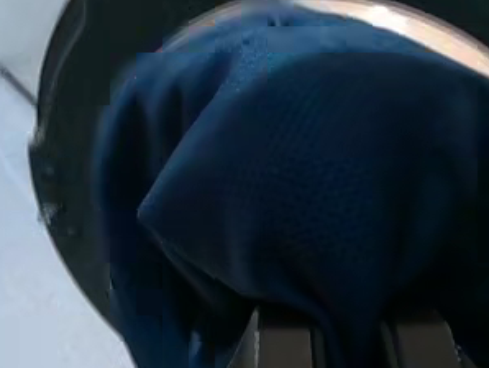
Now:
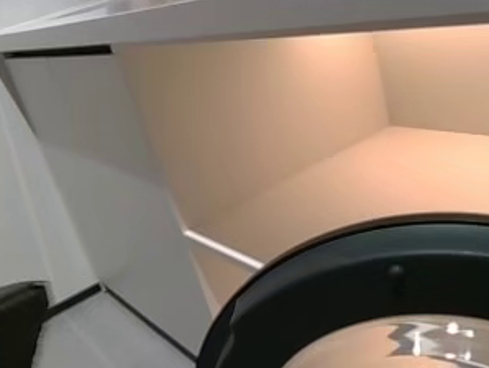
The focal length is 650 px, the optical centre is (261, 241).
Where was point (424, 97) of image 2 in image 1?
out of view
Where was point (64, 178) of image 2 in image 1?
out of view
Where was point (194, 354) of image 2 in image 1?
hidden
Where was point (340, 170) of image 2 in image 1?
out of view
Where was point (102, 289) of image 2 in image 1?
out of view
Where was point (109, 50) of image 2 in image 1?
out of view
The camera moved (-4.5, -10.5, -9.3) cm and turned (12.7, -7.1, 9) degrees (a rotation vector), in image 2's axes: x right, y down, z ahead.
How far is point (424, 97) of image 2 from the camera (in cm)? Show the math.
Same point in image 1: out of view, so can't triangulate
Depth ≈ 115.3 cm
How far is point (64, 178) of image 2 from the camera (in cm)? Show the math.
Same point in image 1: out of view, so can't triangulate
Depth ≈ 161.9 cm
